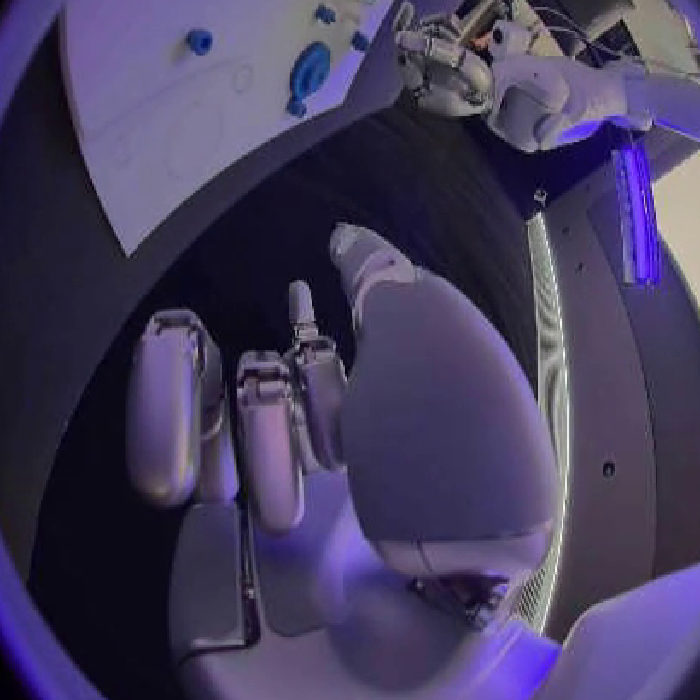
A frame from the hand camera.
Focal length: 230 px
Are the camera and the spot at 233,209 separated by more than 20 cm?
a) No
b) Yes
b)
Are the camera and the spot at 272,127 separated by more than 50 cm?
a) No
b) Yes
a)
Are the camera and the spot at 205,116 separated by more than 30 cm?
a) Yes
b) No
b)
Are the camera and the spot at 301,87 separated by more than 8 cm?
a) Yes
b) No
a)
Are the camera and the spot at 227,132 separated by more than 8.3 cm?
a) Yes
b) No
a)
